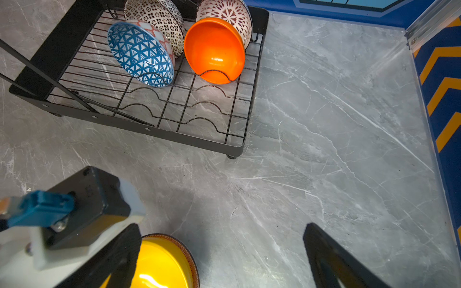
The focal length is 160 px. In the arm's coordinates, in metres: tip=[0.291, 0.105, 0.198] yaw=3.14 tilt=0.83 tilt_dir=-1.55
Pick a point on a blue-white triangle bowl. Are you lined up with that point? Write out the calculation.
Blue-white triangle bowl: at (141, 53)
Going straight down, the gripper lands at: (228, 216)
Gap right in the image ≈ -0.170 m
Gap up in the image ≈ 0.275 m
Image right, in the arm's axes = (cos(yaw), sin(yaw)) = (cos(3.14), sin(3.14)) = (-1.000, 0.002)
Image up, in the arm's axes = (-sin(yaw), cos(yaw)) = (-0.002, -1.000)
Move = gap right × image right + gap up × image up = -0.170 × (-1.000, 0.002) + 0.275 × (-0.002, -1.000) = (0.169, -0.275) m
Goal = tip + move = (0.291, 0.105) + (0.169, -0.275) = (0.460, -0.170) m
Distance to move = √(0.169² + (-0.275)²) = 0.323 m
Lined up (within 0.02 m)? 0.323 ≥ 0.02, so no
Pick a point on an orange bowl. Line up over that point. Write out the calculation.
Orange bowl: at (214, 50)
Going straight down, the gripper lands at: (228, 216)
Gap right in the image ≈ -0.027 m
Gap up in the image ≈ 0.285 m
Image right, in the arm's axes = (cos(yaw), sin(yaw)) = (cos(3.14), sin(3.14)) = (-1.000, 0.002)
Image up, in the arm's axes = (-sin(yaw), cos(yaw)) = (-0.002, -1.000)
Move = gap right × image right + gap up × image up = -0.027 × (-1.000, 0.002) + 0.285 × (-0.002, -1.000) = (0.026, -0.285) m
Goal = tip + move = (0.291, 0.105) + (0.026, -0.285) = (0.317, -0.180) m
Distance to move = √(0.026² + (-0.285)²) = 0.286 m
Already lined up (within 0.02 m)? 0.286 ≥ 0.02, so no
